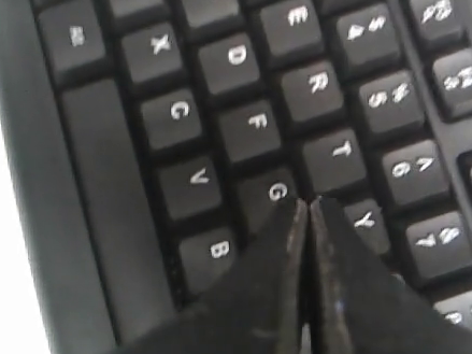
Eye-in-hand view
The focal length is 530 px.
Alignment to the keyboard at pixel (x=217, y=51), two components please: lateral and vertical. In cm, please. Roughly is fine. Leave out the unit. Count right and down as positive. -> (-2, -4)
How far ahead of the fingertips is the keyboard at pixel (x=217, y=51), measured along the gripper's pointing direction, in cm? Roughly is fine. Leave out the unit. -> 4
